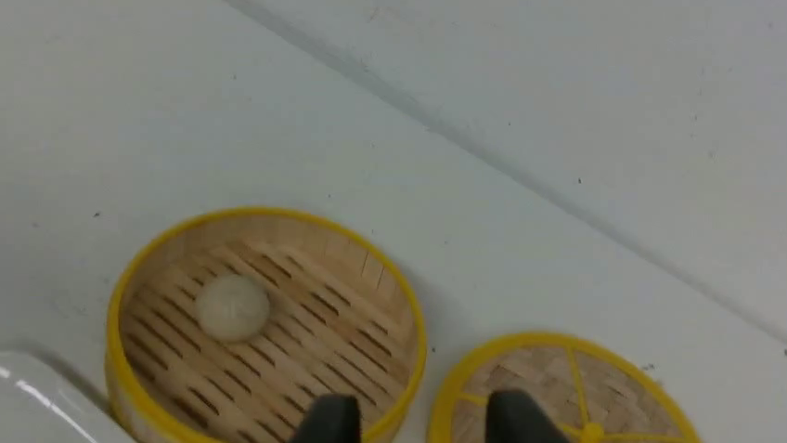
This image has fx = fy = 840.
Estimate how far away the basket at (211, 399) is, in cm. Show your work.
Physical size ≈ 22.7 cm
Edges: (108, 389), (417, 303)
Size in pixels = √((417 − 108)² + (389 − 303)²) = 321 px
Depth = focal length × physical size ÷ size in pixels = 840 × 22.7 ÷ 321 = 59.4 cm
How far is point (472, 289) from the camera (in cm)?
74.6
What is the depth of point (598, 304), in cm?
76.6
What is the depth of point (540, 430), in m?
0.101
